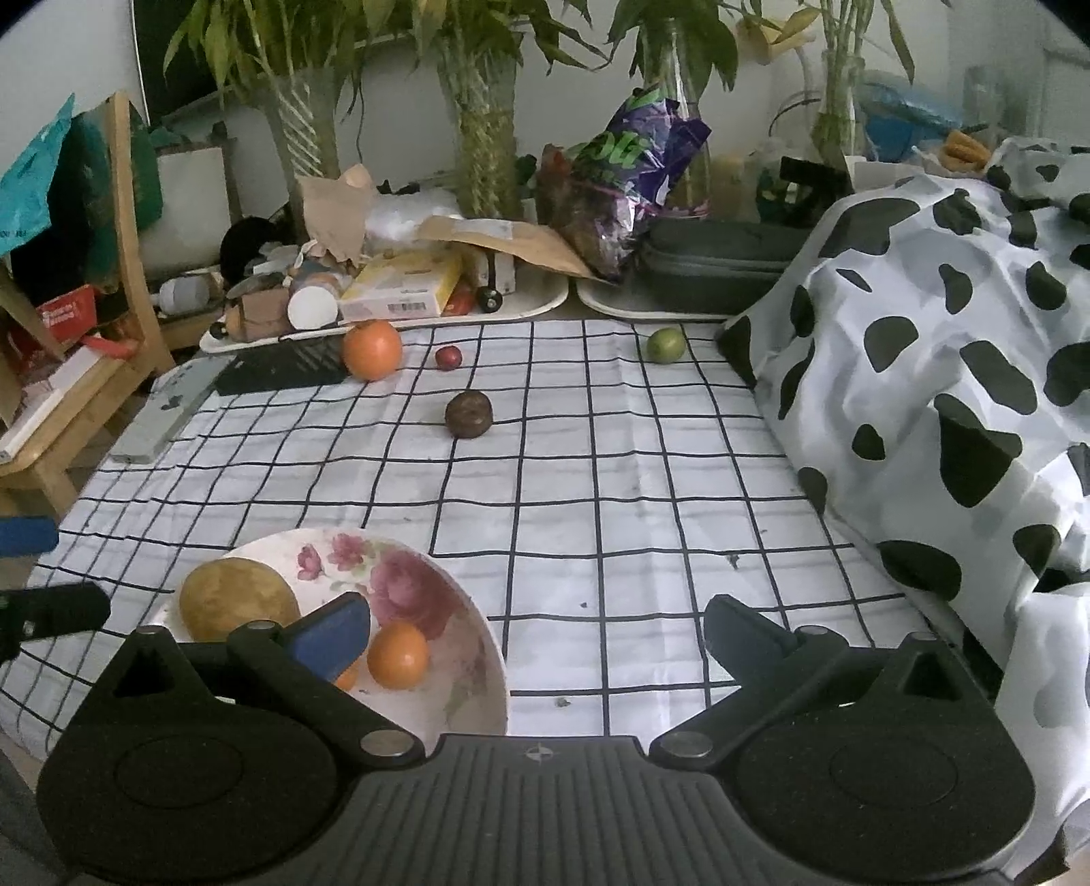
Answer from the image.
[request] If the brown round fruit at pixel (x=471, y=410) were moved to exactly where the small orange fruit at pixel (x=399, y=653) is, would it look smaller in the photo?
[reply] No.
[request] Which direction should the small orange fruit at pixel (x=399, y=653) be pushed, toward the camera or away from the camera, so it ends up the same distance from the lens as the brown round fruit at pixel (x=471, y=410)?
[reply] Away from the camera.
[request] Which direction, right or left in the image, do you nudge the small orange fruit at pixel (x=399, y=653) to move it farther from the small green fruit at pixel (x=667, y=343)?
[reply] Left.
[request] Moving the small green fruit at pixel (x=667, y=343) only sideways to close the gap with the small red fruit at pixel (x=448, y=358), does it go left or right?
[reply] Left.
